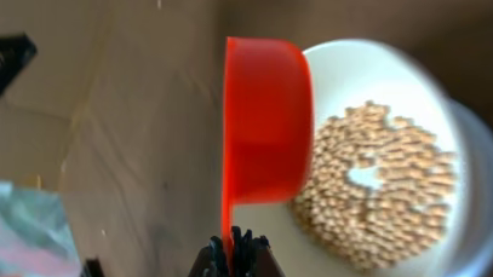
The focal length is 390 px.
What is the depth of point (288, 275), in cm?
26.7
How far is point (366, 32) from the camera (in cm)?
34.8
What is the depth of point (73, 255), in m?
1.156
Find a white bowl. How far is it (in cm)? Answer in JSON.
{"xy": [363, 71], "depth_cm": 25.4}
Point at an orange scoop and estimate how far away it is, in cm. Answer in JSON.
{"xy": [269, 105], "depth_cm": 11.8}
